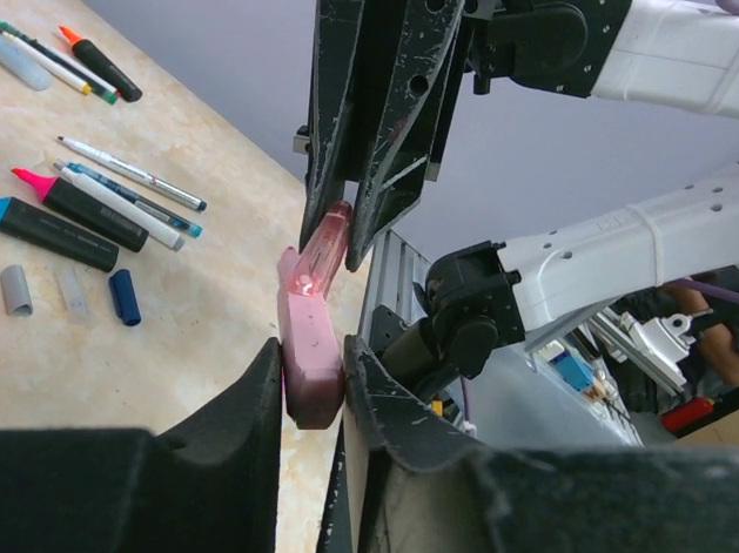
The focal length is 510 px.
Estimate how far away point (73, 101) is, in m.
0.46
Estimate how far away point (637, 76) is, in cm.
29.8
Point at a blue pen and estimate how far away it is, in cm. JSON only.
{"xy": [193, 229], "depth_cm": 43.9}
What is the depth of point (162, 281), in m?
0.38
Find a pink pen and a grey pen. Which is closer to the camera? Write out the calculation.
Pink pen: pixel (307, 270), depth ≈ 16.3 cm
Grey pen: pixel (161, 187), depth ≈ 45.0 cm
Comparison: 16.3 < 45.0
Answer: pink pen
